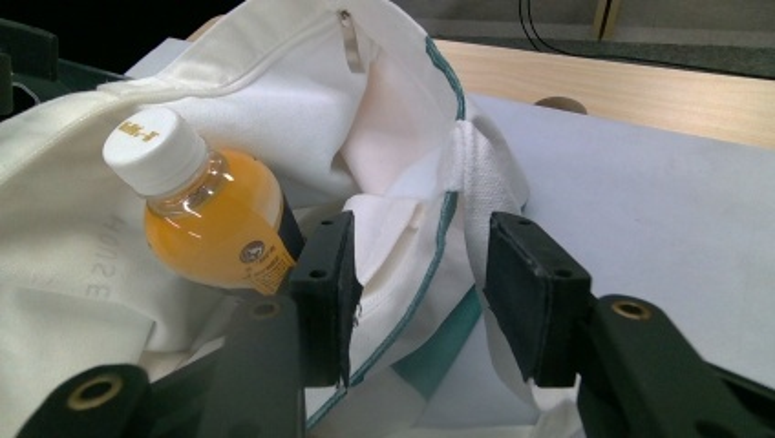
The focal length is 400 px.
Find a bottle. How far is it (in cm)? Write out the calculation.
Pixel: (222, 229)
Edge pixels: (165, 263), (231, 148)
Apparent size = sqrt((231 - 165)^2 + (263 - 148)^2) = 133 px
Actual size ≈ 5.6 cm
Depth = focal length * actual size / apparent size = 400 * 5.6 / 133 = 16.8 cm
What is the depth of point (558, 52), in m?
1.338
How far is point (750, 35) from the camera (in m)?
1.222
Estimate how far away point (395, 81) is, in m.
0.198
